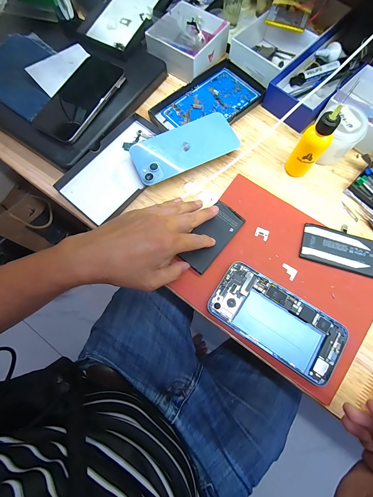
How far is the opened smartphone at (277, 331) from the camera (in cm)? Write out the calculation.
Edges: (218, 285), (338, 361)
Physical span parallel to the image plane ≈ 17.4 cm
Span in pixels = √((338 − 218)² + (361 − 285)²) = 142 px
Focal length ≈ 230 px
Depth = focal length × physical span / span in pixels = 230 × 17.4 / 142 = 28.2 cm
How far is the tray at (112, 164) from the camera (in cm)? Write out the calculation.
Edges: (76, 208), (159, 130)
Physical span parallel to the image plane ≈ 17.5 cm
Span in pixels = √((159 − 76)² + (208 − 130)²) = 114 px
Depth = focal length × physical span / span in pixels = 230 × 17.5 / 114 = 35.3 cm
